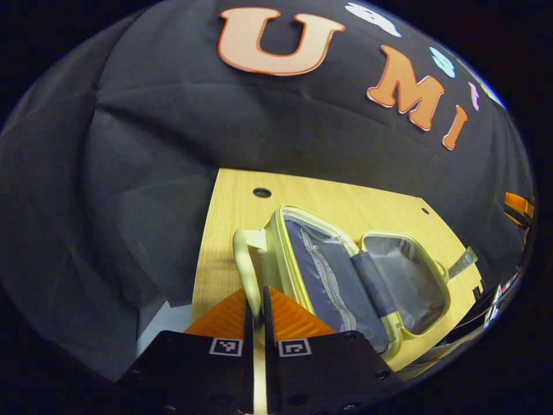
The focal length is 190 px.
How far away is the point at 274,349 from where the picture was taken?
0.064 metres

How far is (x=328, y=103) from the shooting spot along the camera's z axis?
18.56 inches

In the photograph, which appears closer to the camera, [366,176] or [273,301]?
[273,301]

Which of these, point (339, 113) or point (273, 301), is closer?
point (273, 301)

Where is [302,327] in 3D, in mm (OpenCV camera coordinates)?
(17, 78, 85)

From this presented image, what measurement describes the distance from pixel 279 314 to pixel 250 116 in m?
0.550

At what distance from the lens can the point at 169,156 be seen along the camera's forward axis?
493 mm

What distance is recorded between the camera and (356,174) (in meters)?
0.702

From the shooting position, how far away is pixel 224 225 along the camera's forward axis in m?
0.381

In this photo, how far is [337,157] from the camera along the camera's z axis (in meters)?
0.632

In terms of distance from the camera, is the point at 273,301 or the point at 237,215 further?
the point at 237,215

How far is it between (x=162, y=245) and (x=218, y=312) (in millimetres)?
669

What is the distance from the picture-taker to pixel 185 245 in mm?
682

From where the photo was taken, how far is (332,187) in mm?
699

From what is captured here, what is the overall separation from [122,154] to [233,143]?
0.362 metres

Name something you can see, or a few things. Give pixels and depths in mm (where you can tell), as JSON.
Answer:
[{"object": "pale yellow suitcase", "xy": [408, 282]}, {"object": "wooden table", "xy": [339, 199], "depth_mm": 628}, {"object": "cream carry handle", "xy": [239, 253], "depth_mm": 142}]

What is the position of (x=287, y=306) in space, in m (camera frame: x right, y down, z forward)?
(0.010, 0.079, 0.112)

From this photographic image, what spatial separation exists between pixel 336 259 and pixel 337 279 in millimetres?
48
